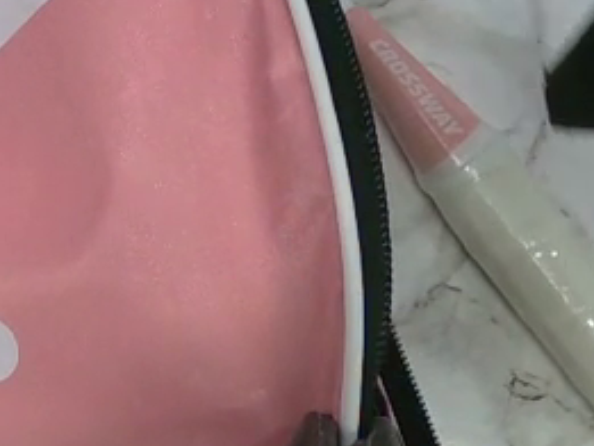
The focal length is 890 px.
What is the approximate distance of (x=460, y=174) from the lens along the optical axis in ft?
0.787

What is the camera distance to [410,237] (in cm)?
24.6

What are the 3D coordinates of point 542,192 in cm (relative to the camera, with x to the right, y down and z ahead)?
(6.9, -0.9, 24.8)

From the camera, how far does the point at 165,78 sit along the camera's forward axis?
6.09 inches

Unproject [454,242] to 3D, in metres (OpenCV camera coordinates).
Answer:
(0.044, 0.006, 0.250)

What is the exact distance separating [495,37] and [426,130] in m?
0.050

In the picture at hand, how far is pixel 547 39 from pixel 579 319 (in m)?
0.088

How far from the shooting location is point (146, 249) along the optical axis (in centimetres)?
14.9

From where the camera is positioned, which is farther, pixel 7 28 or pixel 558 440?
pixel 558 440

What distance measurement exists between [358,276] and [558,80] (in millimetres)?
90

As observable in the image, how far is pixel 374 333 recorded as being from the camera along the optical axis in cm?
13.8

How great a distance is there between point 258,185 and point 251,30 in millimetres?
26

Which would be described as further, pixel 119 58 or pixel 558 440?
pixel 558 440

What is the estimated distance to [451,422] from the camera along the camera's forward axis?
0.236 metres

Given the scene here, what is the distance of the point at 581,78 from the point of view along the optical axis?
197 millimetres

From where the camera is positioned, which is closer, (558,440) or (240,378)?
(240,378)

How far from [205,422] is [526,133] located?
15.8 centimetres

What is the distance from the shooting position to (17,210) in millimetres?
153

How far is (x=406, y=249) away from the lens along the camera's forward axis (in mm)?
245

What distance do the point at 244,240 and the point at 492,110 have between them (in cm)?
13.8

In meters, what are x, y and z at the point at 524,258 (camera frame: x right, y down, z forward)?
(0.064, 0.010, 0.245)
